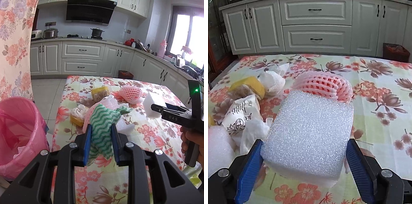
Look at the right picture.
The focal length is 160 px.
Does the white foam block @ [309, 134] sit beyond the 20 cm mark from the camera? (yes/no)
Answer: No.
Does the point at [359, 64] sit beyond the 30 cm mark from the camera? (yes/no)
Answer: Yes.
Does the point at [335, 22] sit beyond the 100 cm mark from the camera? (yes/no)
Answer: Yes.
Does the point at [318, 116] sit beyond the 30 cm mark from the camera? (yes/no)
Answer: No.
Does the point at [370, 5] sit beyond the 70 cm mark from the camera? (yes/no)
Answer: Yes.
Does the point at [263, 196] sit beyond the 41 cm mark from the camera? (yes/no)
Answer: No.
